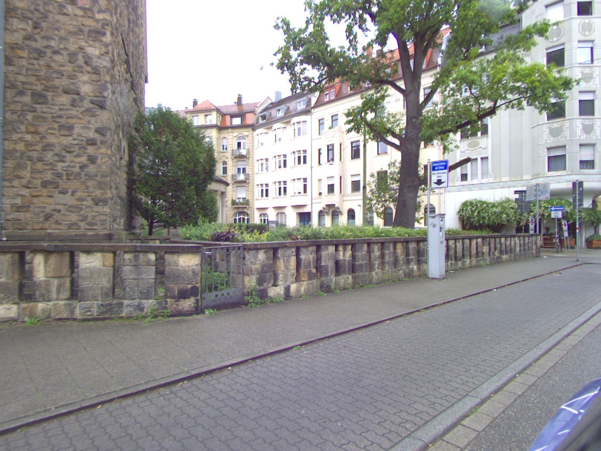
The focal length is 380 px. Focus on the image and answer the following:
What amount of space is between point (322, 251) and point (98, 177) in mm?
5270

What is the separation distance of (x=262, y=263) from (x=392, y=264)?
4.38m

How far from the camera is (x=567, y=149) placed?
2845 centimetres

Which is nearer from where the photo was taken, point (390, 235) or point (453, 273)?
point (390, 235)

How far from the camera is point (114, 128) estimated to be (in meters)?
9.19

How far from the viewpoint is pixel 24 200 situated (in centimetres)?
767

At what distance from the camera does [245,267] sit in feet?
21.8

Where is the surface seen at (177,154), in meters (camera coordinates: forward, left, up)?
(12.36, 4.14, 2.29)

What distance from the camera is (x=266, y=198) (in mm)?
52614

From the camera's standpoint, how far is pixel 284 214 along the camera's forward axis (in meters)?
50.5

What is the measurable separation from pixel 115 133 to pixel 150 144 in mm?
3500

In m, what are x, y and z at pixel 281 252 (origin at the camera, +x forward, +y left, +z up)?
(7.12, 0.36, -0.49)

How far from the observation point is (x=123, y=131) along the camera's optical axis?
1119cm

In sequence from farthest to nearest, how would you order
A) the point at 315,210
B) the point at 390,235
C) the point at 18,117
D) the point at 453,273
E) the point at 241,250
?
the point at 315,210 > the point at 453,273 > the point at 390,235 > the point at 18,117 > the point at 241,250

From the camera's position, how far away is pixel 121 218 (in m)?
10.8

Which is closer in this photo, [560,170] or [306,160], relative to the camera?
[560,170]

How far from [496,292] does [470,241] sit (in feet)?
15.8

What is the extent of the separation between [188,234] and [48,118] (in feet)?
12.8

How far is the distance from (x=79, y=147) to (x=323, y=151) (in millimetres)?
37780

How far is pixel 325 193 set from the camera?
44.2 metres

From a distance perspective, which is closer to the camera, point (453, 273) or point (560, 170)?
point (453, 273)

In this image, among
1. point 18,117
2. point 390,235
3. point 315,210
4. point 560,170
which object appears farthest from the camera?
point 315,210

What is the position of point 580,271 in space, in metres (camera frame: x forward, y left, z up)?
(13.36, -9.32, -1.47)
